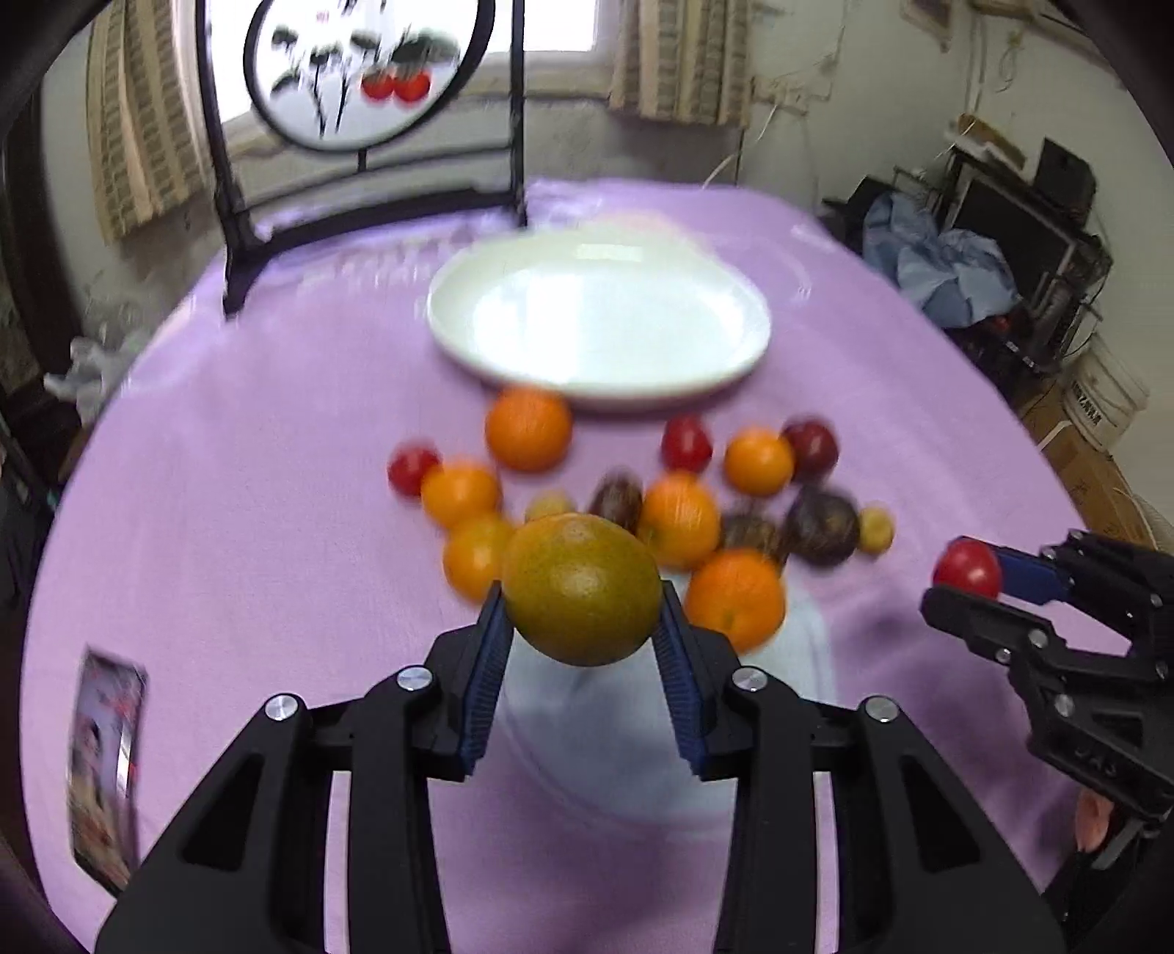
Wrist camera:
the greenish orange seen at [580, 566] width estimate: 37 millimetres
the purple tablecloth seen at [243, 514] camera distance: 214 millimetres
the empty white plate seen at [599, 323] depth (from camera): 327 millimetres
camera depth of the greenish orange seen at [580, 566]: 96 millimetres
